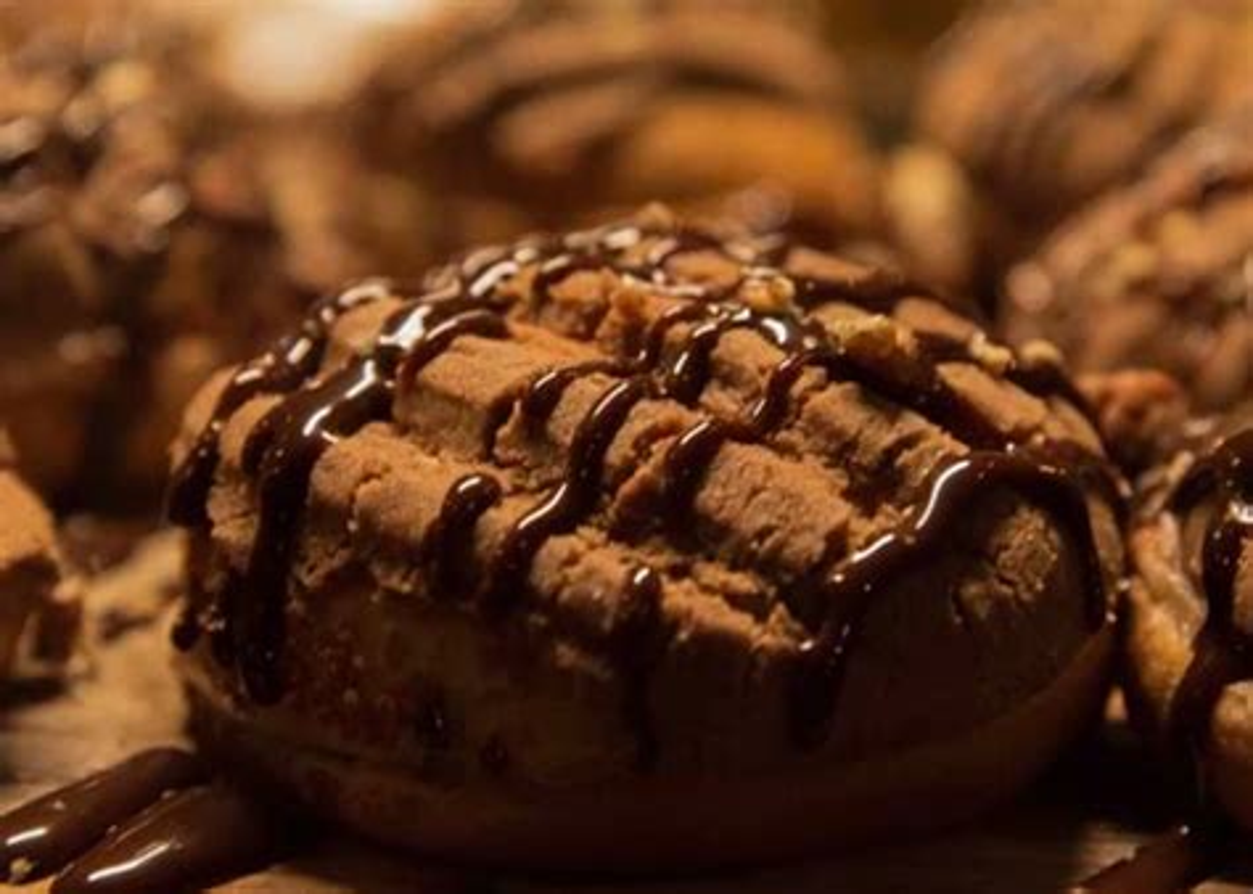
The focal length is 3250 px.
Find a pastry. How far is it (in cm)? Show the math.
Position in the image: (641, 559)
Endpoints: (189, 559), (1116, 551)
Size in pixels = √((1116 - 189)² + (559 - 551)²) = 927 px
Actual size ≈ 9.8 cm
Depth = focal length × actual size / size in pixels = 3250 × 9.8 / 927 = 34.4 cm
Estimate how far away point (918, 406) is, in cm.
35.2
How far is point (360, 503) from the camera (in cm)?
34.4
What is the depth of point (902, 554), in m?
0.335
